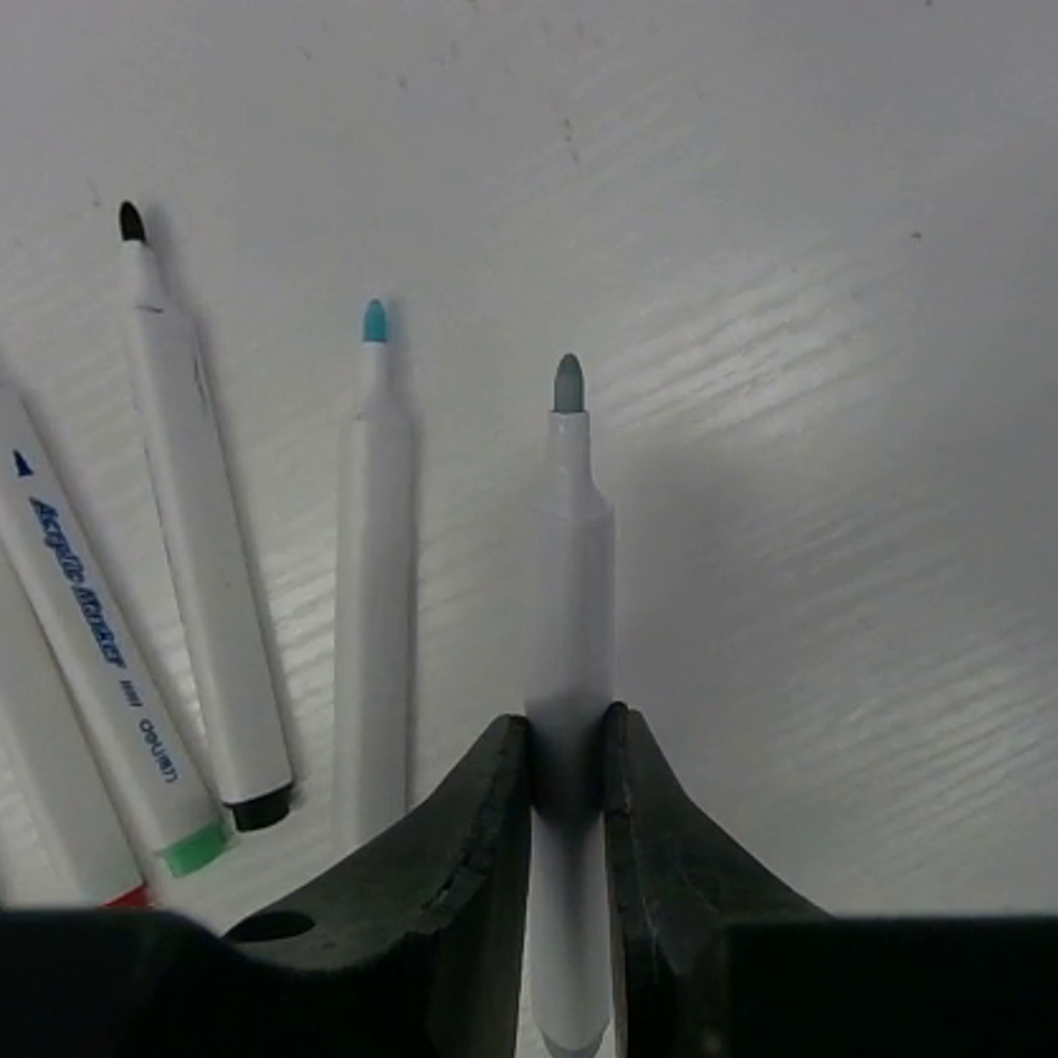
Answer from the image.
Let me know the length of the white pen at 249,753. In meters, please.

Somewhere around 0.114 meters.

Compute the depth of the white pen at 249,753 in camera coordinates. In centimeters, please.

Around 18.5 centimeters.

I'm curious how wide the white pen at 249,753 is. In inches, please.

My estimate is 0.5 inches.

